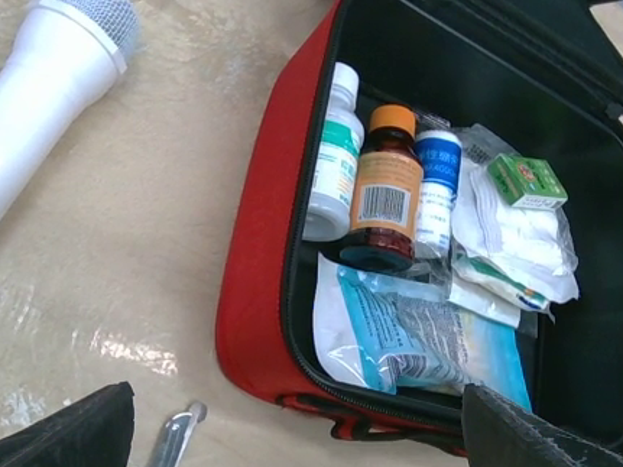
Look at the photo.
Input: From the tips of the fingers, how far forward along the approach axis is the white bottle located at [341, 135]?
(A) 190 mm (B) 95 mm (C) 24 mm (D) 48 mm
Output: (A) 190 mm
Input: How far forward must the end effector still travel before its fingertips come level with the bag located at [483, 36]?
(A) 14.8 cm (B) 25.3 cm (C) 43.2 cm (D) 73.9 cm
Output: (B) 25.3 cm
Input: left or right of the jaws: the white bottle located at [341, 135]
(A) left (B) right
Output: (B) right
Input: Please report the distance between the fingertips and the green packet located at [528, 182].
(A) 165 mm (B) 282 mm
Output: (B) 282 mm
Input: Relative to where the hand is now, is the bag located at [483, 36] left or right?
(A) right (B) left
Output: (A) right
